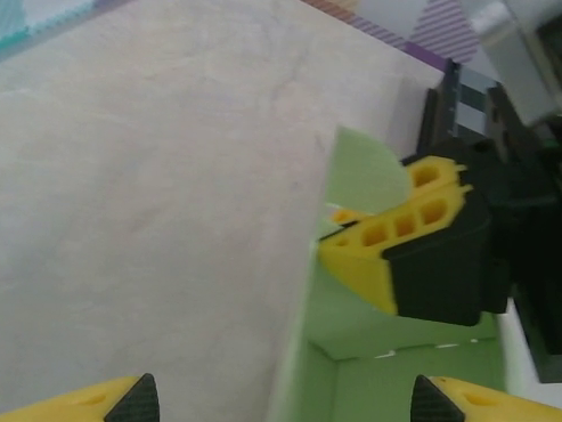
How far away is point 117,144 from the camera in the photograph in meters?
0.338

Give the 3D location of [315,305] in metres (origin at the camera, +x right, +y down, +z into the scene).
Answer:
(0.016, 0.045, 0.212)

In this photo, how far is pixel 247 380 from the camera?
24.6cm

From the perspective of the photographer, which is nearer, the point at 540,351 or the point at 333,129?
the point at 540,351

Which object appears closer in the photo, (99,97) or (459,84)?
(99,97)

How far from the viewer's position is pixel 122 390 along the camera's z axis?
3.14 inches

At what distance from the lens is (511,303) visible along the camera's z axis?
0.179 metres

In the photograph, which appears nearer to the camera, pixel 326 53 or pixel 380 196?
pixel 380 196

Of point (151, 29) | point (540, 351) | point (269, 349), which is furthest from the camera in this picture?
point (151, 29)

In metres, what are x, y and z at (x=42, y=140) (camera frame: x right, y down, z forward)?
(-0.170, -0.050, 0.321)

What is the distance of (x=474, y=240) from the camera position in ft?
0.485

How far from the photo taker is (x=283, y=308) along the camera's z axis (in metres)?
0.282

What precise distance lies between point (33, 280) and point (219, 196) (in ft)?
0.438

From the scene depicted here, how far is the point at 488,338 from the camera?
19.6 cm

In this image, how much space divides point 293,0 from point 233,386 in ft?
1.651

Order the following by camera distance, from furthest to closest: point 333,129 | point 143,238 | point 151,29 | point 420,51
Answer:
point 420,51
point 151,29
point 333,129
point 143,238

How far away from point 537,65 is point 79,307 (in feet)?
0.790

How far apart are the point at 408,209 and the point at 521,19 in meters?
0.075

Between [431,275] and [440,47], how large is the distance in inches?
21.56

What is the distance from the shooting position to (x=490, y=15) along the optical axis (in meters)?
0.114

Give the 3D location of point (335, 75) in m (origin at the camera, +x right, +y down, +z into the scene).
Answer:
(0.059, -0.145, 0.489)

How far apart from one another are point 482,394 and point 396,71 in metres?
0.507

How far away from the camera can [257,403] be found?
23.9cm
